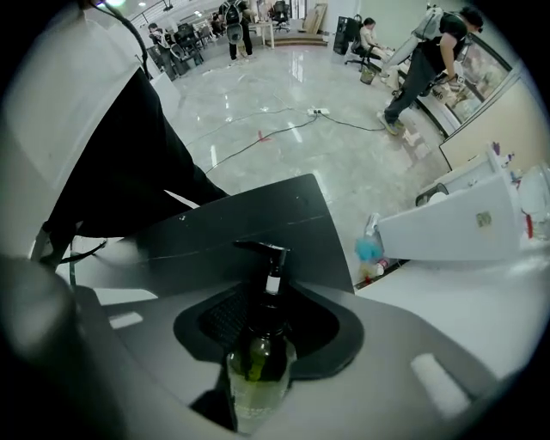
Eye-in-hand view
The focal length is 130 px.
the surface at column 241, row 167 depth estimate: 103.1 cm
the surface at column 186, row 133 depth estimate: 116.4 cm
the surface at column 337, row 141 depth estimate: 104.7 cm
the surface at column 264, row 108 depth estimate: 118.6 cm
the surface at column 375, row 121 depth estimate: 110.7 cm
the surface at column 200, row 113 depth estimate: 123.5 cm
